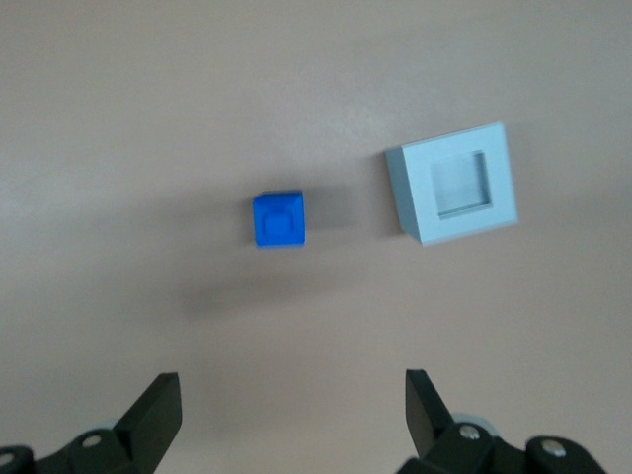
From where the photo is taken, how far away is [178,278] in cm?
41.8

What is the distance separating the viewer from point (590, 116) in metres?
0.402

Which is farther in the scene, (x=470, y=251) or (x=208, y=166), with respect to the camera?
(x=470, y=251)

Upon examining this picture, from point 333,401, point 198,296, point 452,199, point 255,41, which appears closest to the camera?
point 452,199

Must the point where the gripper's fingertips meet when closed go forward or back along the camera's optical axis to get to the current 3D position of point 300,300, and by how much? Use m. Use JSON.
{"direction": "forward", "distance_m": 0.274}

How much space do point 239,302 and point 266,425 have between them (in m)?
0.157

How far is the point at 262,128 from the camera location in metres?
0.393

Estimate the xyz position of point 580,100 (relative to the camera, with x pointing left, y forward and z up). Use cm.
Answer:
(-27.5, 39.9, 14.6)

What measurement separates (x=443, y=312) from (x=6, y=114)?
0.507m

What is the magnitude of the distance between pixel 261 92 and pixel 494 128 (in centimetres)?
22.5

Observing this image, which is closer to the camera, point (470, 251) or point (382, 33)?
point (382, 33)

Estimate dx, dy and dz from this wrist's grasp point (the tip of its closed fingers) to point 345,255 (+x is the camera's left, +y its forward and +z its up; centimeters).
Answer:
(-3.7, 26.7, 3.4)

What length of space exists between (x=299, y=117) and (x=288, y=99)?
0.021 metres

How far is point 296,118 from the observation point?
1.286 feet

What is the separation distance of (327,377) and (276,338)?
0.077 m

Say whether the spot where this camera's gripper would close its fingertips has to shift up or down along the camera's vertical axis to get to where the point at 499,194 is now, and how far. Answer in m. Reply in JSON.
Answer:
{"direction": "up", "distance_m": 0.092}

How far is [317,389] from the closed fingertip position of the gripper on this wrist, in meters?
0.320

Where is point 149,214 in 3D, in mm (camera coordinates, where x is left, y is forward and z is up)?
(182, 405, 24)

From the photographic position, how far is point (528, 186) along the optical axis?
0.414m

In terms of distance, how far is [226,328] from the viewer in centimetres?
43.1

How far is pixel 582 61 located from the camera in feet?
1.283

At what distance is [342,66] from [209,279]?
0.872 ft

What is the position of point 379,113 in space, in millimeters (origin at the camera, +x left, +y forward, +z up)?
(-61, 394, 129)

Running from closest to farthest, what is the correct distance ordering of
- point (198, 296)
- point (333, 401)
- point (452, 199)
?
point (452, 199), point (198, 296), point (333, 401)

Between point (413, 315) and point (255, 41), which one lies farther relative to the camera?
point (413, 315)

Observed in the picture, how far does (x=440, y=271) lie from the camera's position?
0.428 metres

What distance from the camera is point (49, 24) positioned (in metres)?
0.365
